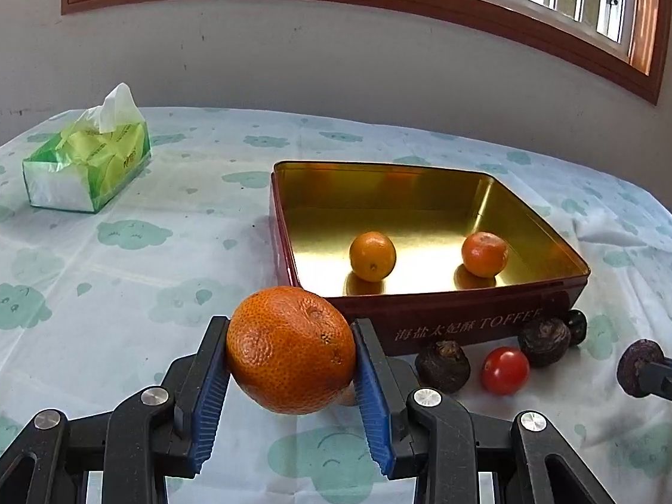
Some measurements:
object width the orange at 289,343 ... 1.5 inches
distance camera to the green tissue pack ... 11.8 inches
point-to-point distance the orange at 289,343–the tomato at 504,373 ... 6.1 inches
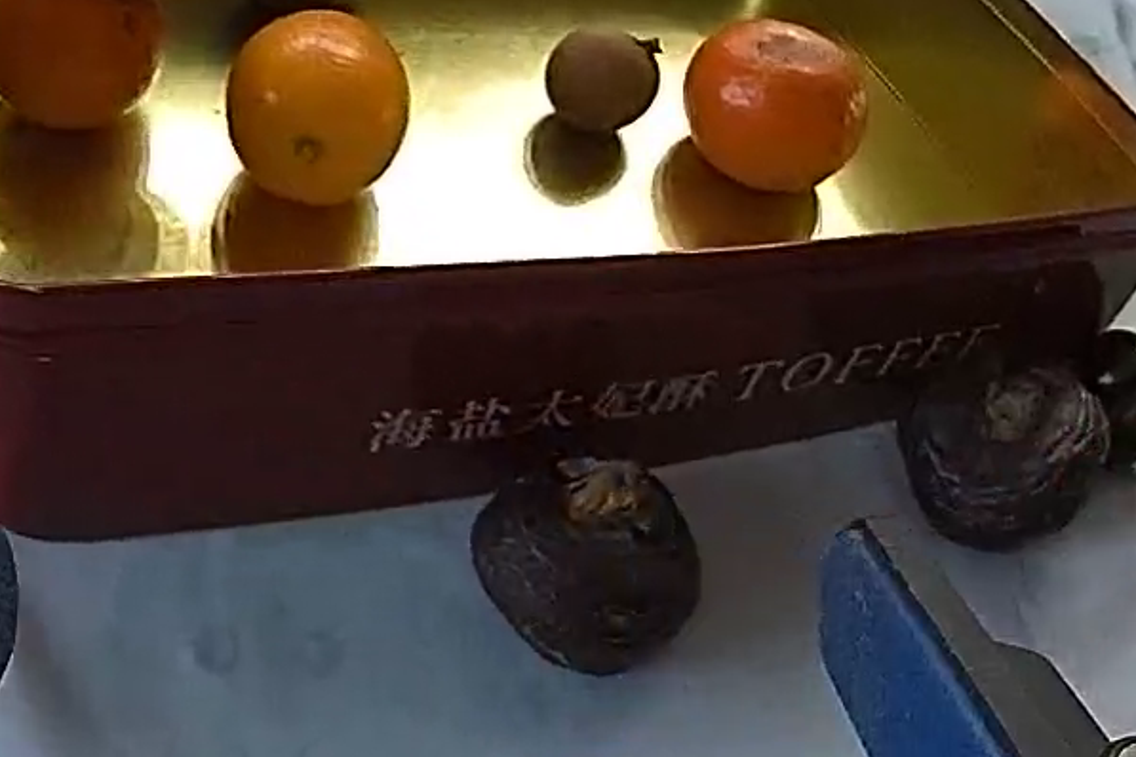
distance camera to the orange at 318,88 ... 8.3 inches
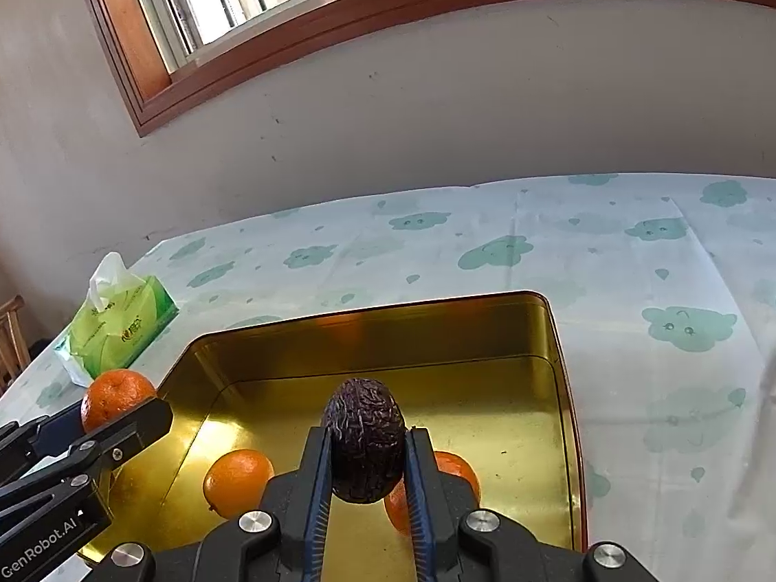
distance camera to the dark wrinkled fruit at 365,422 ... 4.4 inches
